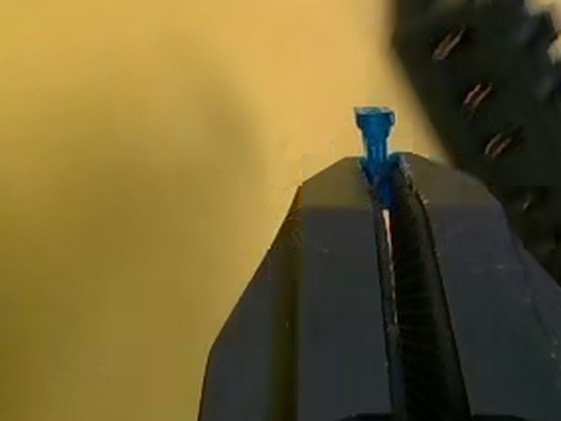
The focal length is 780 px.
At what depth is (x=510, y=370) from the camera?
0.06m

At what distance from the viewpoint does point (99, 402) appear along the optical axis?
0.312 feet

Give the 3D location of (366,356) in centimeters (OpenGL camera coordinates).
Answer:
(0.7, -1.1, -6.3)

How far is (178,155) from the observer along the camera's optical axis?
0.383 ft

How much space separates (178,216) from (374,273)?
0.05m

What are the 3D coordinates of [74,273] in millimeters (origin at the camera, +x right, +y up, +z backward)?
(-25, -7, -97)

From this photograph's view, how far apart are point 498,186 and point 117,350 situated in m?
0.13

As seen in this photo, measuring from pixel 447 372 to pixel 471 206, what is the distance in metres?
0.02

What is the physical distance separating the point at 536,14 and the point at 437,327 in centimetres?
14.6

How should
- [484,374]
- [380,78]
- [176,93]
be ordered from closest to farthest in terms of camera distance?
[484,374], [176,93], [380,78]

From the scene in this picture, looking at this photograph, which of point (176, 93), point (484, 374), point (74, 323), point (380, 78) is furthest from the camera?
point (380, 78)

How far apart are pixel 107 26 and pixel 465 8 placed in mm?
105

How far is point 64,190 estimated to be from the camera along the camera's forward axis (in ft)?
0.32

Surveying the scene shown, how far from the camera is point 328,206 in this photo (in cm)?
8.0

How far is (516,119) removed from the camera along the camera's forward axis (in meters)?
0.20

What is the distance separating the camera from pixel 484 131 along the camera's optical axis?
198mm

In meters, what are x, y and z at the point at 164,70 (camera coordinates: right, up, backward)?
(-0.018, 0.022, -0.119)

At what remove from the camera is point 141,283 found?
0.344 ft

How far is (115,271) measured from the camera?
4.02 inches

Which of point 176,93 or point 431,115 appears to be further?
point 431,115

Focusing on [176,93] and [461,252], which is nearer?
[461,252]

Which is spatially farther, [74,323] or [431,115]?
[431,115]
